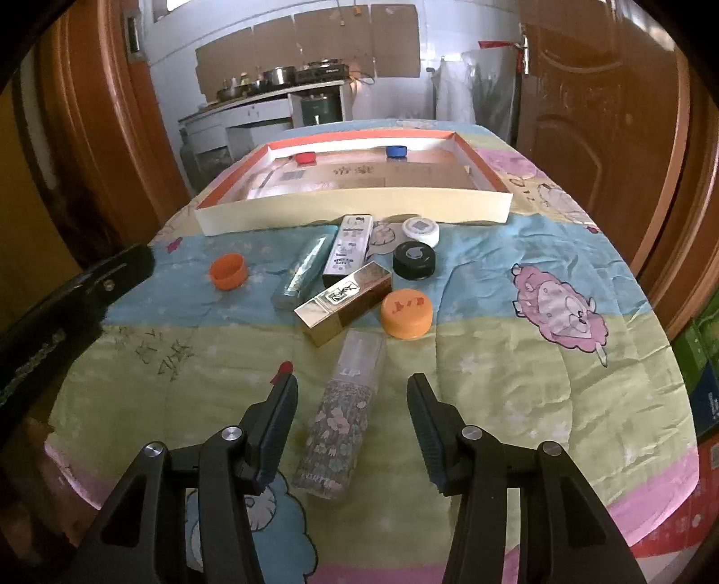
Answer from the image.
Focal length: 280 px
From where this photo was taken, how far away is the orange lid located at x=407, y=313? A rough figure will do. Tell me briefly.
=> Along the camera's viewing axis, the orange lid located at x=407, y=313 is 15 cm out.
From where this photo was taken, how far away is the spot at pixel x=213, y=273? A rough figure will do. Tell me briefly.
=> Along the camera's viewing axis, the spot at pixel x=213, y=273 is 19 cm out.
From where this photo was taken, how far away is the shallow box located at x=355, y=207? A rough figure will do. Tell me briefly.
=> Along the camera's viewing axis, the shallow box located at x=355, y=207 is 22 cm out.
From where this photo was taken, how far away is the quilted counter located at x=517, y=360? A rough figure will do. Tell me briefly.
=> Along the camera's viewing axis, the quilted counter located at x=517, y=360 is 13 cm out.
